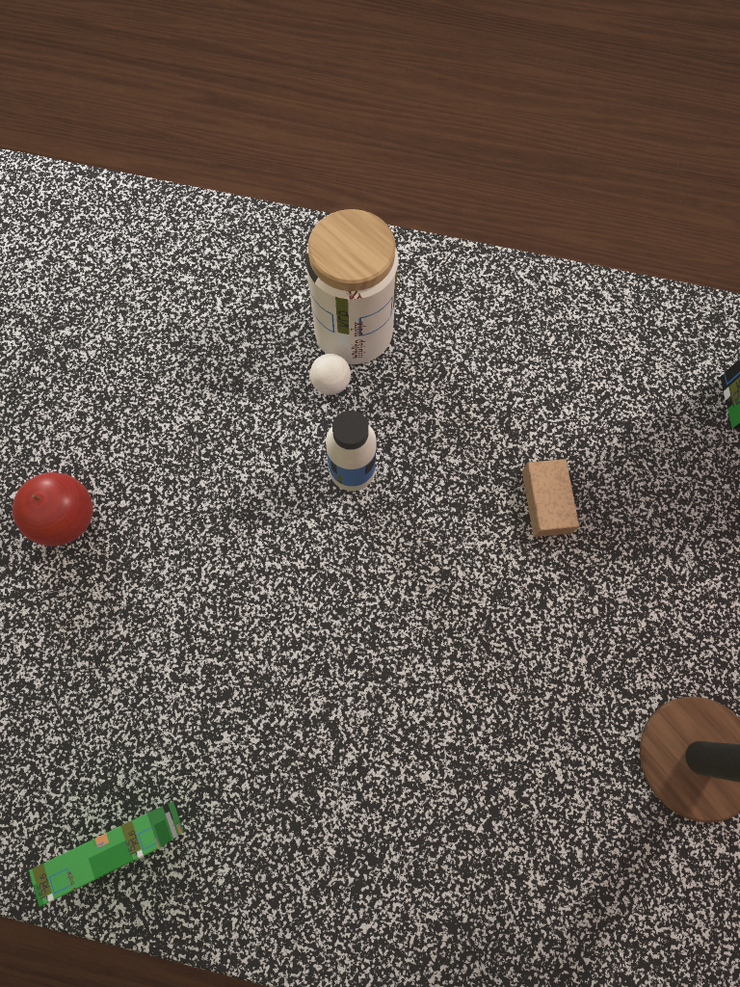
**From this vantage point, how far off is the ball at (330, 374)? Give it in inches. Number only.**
26.2

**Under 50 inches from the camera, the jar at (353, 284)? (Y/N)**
Y.

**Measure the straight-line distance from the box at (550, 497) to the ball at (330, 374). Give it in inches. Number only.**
9.3

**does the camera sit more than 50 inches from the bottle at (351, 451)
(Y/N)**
N.

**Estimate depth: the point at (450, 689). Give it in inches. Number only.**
24.3

